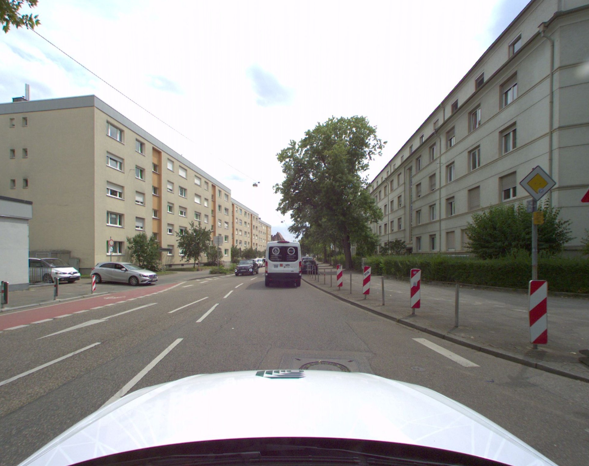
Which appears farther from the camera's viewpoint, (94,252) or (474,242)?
(94,252)

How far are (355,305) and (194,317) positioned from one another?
5.26 m

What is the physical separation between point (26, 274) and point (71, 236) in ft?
42.4

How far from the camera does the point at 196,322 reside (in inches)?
268

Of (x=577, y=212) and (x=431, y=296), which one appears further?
(x=577, y=212)

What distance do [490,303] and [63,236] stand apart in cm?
3099

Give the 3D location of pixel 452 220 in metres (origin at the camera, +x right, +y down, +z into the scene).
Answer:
(13.80, -1.01, 26.98)

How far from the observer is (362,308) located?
9015 millimetres

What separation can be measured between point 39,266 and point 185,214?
1009 inches

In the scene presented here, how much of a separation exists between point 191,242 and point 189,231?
21.3 ft

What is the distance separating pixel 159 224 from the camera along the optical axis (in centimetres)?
3567

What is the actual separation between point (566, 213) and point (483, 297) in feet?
31.2

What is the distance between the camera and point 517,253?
1217 cm

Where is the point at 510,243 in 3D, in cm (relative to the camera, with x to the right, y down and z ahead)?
(955, 50, 1373)

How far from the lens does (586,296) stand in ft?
33.0

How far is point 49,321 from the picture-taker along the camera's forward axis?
7.29 metres

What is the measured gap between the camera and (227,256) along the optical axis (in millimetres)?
59604

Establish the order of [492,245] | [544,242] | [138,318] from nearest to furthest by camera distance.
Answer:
[138,318], [544,242], [492,245]

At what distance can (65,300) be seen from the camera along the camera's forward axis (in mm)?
11611

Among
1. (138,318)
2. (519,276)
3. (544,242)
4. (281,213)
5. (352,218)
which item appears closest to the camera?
(138,318)

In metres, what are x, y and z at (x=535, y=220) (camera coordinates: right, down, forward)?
(10.40, -0.46, 13.58)

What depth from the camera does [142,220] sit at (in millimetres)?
32211

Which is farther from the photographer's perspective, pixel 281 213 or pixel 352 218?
pixel 281 213
